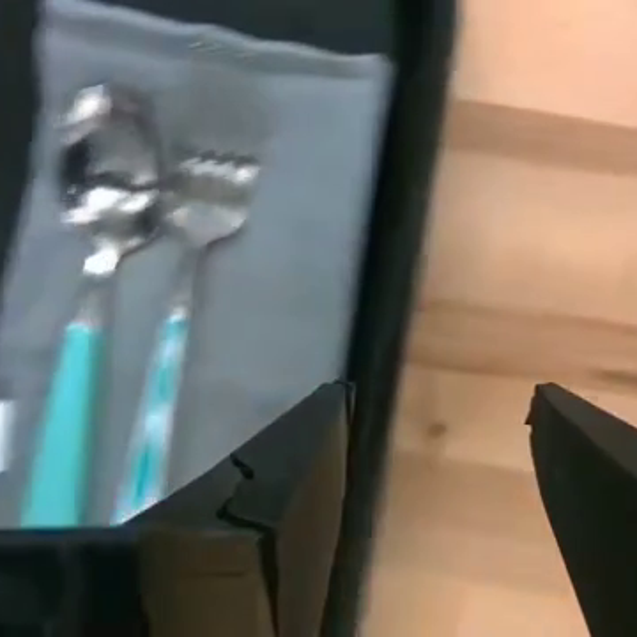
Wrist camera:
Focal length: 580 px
> Turning the image 90 degrees counterclockwise, in which half would the teal-handled spoon at x=84, y=337 land, top or bottom?
bottom
> Is the gripper's horizontal pixel coordinate larger or smaller than the teal-handled spoon at x=84, y=337's, when x is measured from the left edge of the camera image?
larger
